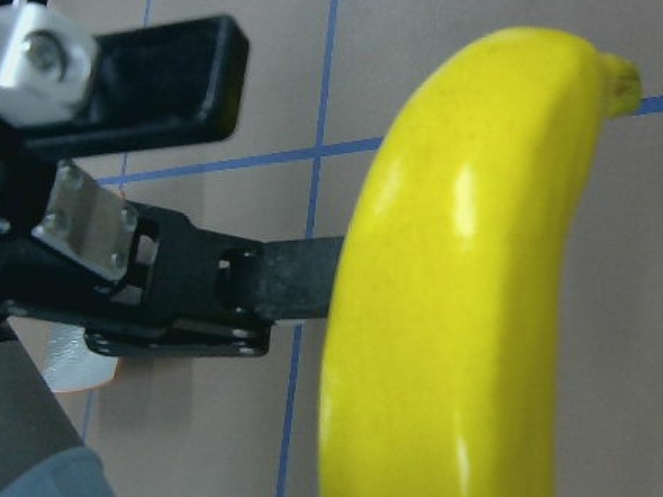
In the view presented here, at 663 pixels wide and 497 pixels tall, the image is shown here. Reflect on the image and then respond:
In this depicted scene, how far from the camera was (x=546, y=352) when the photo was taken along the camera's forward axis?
0.113 meters

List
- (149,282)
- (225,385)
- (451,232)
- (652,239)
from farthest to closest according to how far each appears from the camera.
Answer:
(225,385) → (652,239) → (149,282) → (451,232)

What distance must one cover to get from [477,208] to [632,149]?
1.164 feet

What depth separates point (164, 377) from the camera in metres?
0.809

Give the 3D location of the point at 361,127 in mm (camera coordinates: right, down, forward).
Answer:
(26, -104, 615)

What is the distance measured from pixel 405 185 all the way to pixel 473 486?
0.155 ft

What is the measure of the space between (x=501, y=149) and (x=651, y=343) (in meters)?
0.333

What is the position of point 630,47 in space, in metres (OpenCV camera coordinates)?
(0.186, -0.125, 0.431)

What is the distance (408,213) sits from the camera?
0.115 metres

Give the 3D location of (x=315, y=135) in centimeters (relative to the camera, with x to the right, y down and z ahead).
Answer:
(-1.5, -10.5, 66.3)

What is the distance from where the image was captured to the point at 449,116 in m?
0.121

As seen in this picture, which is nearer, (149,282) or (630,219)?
(149,282)

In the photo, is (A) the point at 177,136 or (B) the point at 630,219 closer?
(A) the point at 177,136

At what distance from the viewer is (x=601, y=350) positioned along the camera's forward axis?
1.391ft

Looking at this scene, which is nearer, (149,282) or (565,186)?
(565,186)

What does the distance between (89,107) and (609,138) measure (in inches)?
15.20

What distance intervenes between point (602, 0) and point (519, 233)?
401 millimetres

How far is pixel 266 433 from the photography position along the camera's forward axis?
2.162 ft

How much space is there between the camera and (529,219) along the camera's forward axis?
112mm

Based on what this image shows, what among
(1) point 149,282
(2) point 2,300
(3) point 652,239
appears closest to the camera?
(2) point 2,300

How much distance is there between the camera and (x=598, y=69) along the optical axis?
133 mm

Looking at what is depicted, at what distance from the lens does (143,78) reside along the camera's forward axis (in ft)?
0.375

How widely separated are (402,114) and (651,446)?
13.35 inches
